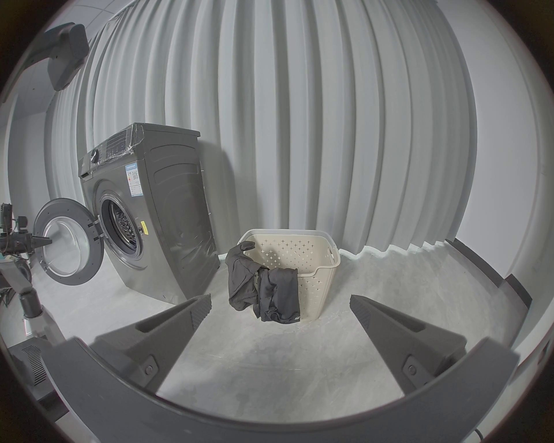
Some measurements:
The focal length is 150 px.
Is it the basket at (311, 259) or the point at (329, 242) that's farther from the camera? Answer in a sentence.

The basket at (311, 259) sits farther back.

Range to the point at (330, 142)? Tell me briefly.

79.0 centimeters from the camera.

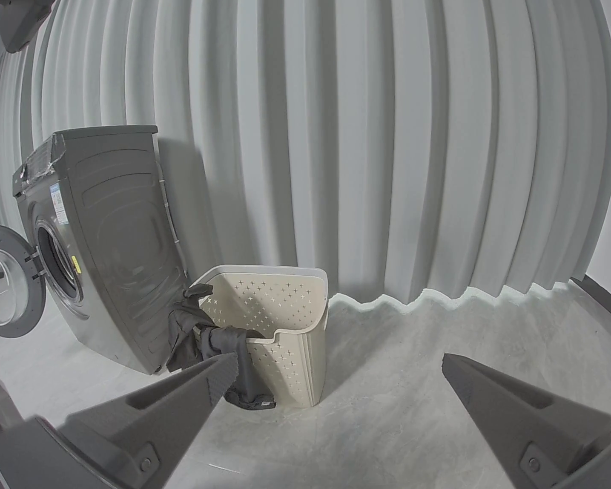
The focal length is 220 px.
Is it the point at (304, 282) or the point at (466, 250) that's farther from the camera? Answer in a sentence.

The point at (466, 250) sits farther back.

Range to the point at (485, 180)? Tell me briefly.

66.8 centimeters from the camera.

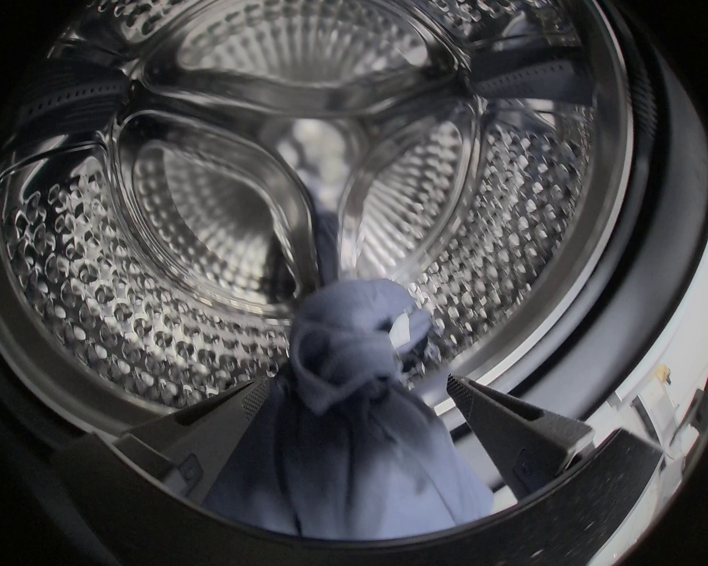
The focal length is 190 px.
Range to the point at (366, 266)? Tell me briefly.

25.4 centimeters from the camera.

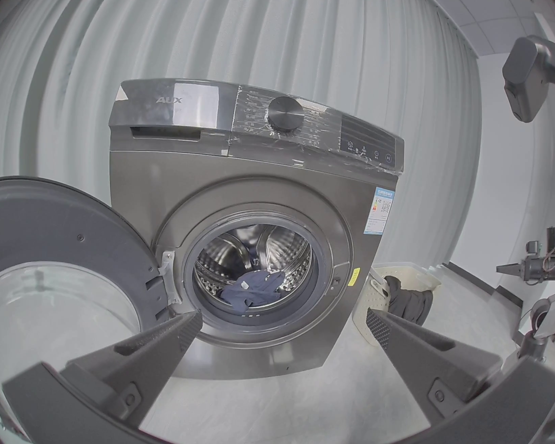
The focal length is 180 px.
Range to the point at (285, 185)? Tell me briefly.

31.4 centimeters from the camera.

